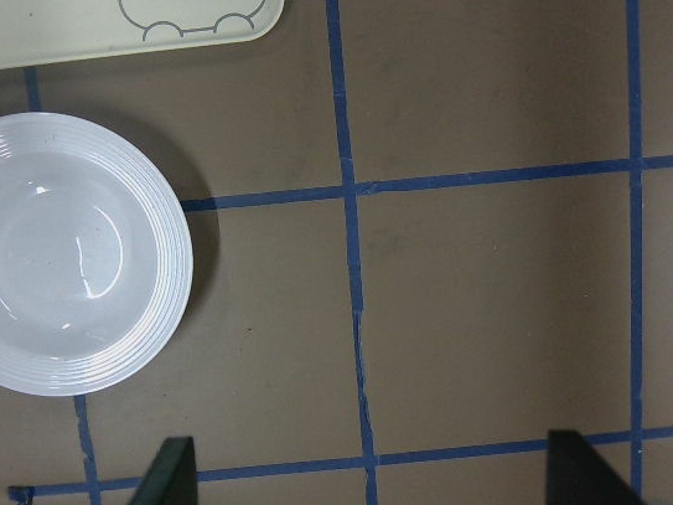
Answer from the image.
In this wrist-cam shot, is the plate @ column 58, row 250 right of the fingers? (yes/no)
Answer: No
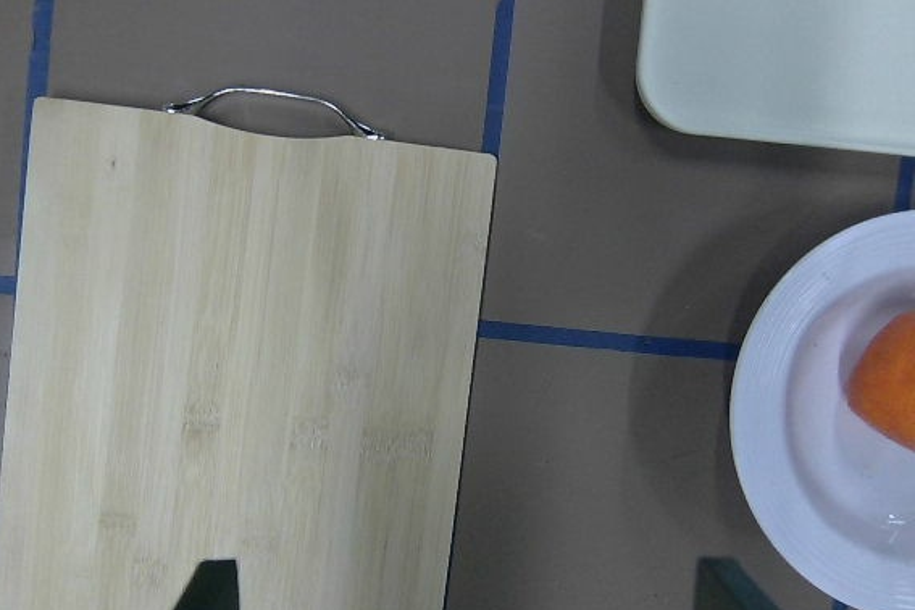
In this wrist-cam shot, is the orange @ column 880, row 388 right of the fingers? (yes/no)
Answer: Yes
